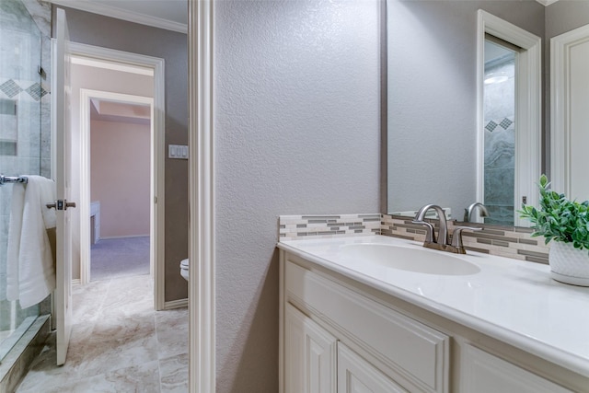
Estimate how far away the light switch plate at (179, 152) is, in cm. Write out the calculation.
Edge pixels: (168, 152), (188, 152)
True span ≈ 16.3 cm
Span in the image = 188 - 168 = 20 px
Focal length ≈ 290 px
Distance = focal length * true span / span in the image = 290 * 16.3 / 20 = 236.3 cm
